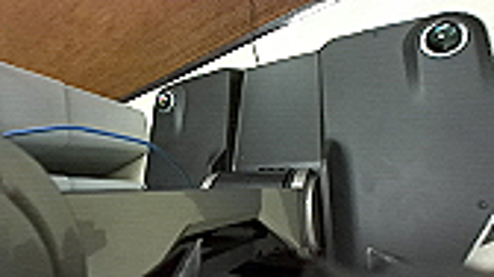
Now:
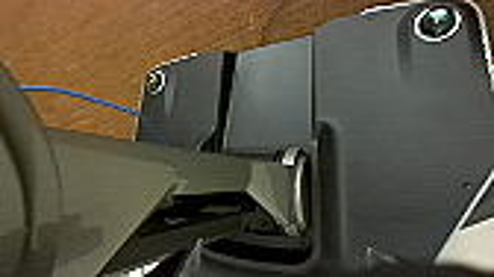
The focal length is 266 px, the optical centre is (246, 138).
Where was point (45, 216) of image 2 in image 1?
moved
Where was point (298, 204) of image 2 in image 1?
[309, 225]
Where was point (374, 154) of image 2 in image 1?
[385, 172]
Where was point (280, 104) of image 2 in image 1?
[289, 121]
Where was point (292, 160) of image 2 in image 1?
[302, 182]
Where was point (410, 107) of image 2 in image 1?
[420, 124]
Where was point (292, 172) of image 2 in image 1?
[302, 194]
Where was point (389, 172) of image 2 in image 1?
[401, 190]
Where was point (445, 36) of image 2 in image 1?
[453, 51]
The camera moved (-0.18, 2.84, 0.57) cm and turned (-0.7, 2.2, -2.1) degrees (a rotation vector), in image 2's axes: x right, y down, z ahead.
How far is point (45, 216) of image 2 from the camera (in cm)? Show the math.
Match in image 1: it moved, so can't triangulate
Estimated depth ≈ 10.8 cm
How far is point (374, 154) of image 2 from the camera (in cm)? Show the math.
Match in image 1: (385, 172)
Lens distortion: small
With the camera's turn undone = (385, 172) rotated by (0.7, -2.2, 2.1) degrees = (371, 173)
Shift in y = 173 - 154 = 19 px
Pixels from centre = 173 - 138 = 35 px
Depth = (focal length × move down - pixels from centre × move ahead) / shift = (266 × 2.84 - 35 × 0.57) / 19 = (755.44 - 19.95) / 19 = 735.49 / 19 = 38.7 cm
